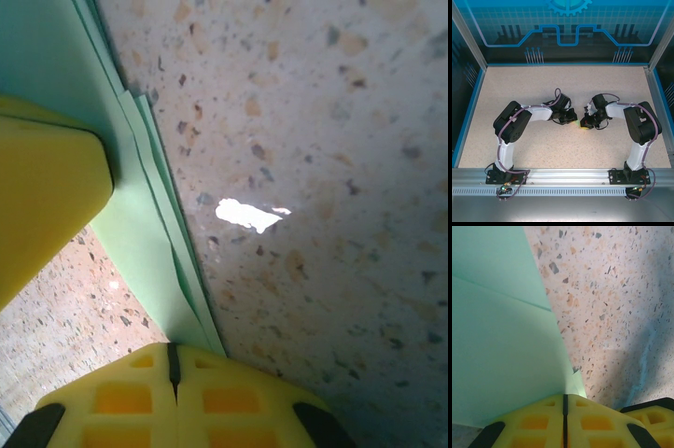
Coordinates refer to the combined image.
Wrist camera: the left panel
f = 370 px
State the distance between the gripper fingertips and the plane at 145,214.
The plane at 145,214 sits 4.0 cm from the gripper's fingertips.
